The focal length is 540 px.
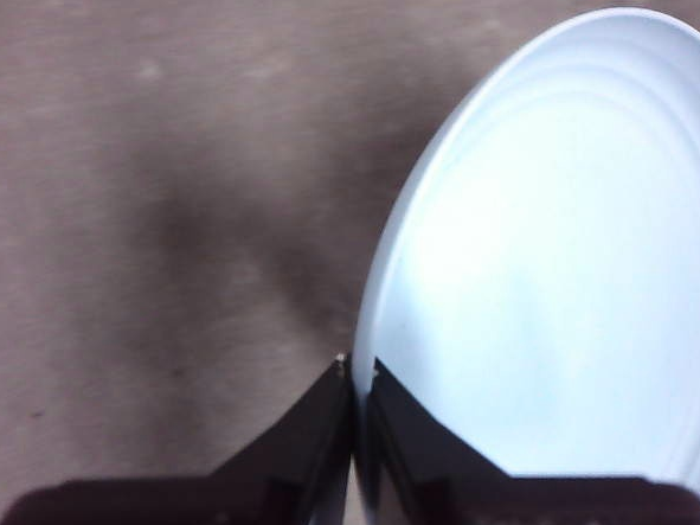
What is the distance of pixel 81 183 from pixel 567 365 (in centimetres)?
29.2

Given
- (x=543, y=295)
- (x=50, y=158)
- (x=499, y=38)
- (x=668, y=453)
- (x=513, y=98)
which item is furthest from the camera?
(x=499, y=38)

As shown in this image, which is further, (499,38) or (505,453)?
(499,38)

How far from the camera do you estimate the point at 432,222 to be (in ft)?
0.48

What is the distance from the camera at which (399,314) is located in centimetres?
14.2

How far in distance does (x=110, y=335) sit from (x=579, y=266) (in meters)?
0.25

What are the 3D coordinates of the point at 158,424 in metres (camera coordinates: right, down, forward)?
(-0.104, 0.088, 0.295)

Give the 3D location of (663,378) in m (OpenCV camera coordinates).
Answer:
(0.122, 0.045, 0.209)

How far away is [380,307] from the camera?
11.3 centimetres

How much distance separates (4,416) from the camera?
0.28m

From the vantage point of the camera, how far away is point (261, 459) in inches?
3.28

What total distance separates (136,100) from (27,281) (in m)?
0.13

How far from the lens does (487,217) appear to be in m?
0.16

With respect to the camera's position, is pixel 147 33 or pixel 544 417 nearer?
pixel 544 417

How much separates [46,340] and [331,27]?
0.28 meters

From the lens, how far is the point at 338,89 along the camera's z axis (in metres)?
0.38

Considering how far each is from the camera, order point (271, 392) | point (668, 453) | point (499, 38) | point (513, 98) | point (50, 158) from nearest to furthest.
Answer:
point (513, 98), point (668, 453), point (271, 392), point (50, 158), point (499, 38)

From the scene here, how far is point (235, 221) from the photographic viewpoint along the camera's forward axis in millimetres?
338

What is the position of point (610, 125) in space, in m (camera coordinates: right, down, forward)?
(0.087, -0.046, 0.179)

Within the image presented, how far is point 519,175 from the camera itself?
0.16m

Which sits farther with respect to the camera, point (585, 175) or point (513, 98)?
point (585, 175)

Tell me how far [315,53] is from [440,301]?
289 mm

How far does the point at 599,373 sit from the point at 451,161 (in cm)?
10.3
